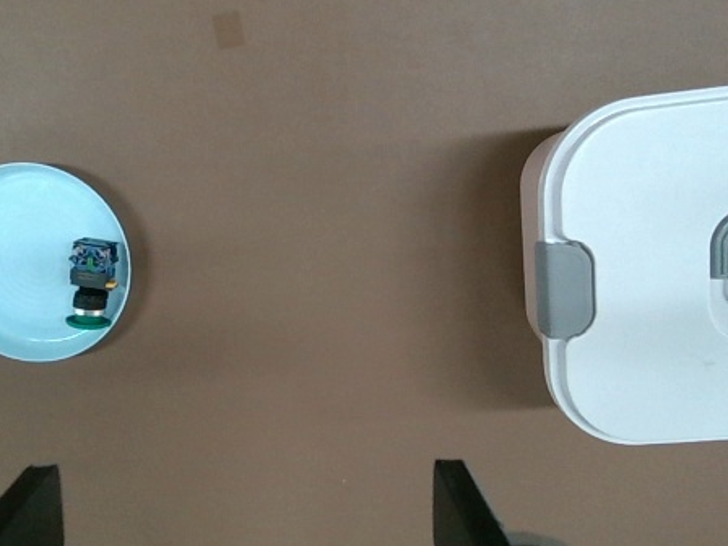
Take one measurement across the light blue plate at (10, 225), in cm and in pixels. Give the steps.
Physical size ≈ 18.4 cm
Edge pixels: (30, 163), (30, 359)
Apparent size = 359 − 163 = 196 px
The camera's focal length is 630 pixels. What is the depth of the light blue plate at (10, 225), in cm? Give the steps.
Distance from the camera = focal length × physical size / apparent size = 630 × 18.4 / 196 = 59.1 cm
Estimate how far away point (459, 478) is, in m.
0.136
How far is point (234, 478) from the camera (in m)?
0.616
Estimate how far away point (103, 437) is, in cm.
61.6
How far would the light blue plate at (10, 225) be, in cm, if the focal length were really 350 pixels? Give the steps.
Distance from the camera = focal length × physical size / apparent size = 350 × 18.4 / 196 = 32.9 cm
